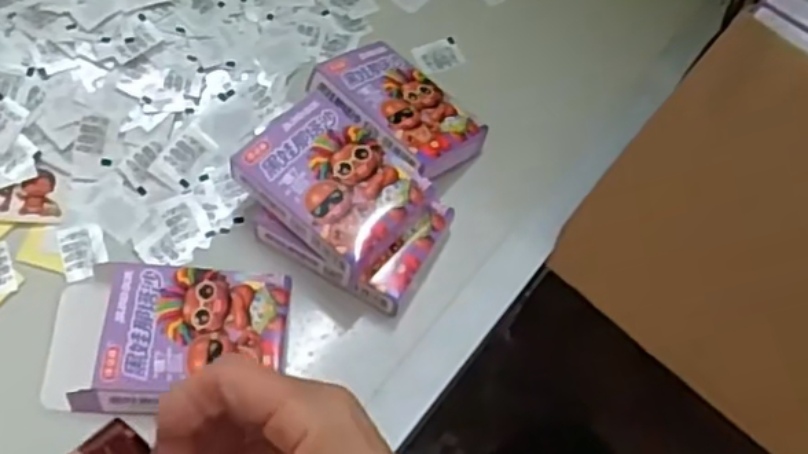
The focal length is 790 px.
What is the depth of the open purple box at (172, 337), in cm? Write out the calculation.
Edge pixels: (52, 334), (284, 347)
True size ≈ 11.7 cm
Size in pixels = sqrt((284 - 52)^2 + (347 - 334)^2) = 232 px
Distance = focal length * true size / size in pixels = 790 * 11.7 / 232 = 39.8 cm
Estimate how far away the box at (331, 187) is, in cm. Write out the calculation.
Edge pixels: (270, 122), (393, 241)
True size ≈ 9.2 cm
Size in pixels = sqrt((393 - 270)^2 + (241 - 122)^2) = 171 px
Distance = focal length * true size / size in pixels = 790 * 9.2 / 171 = 42.5 cm
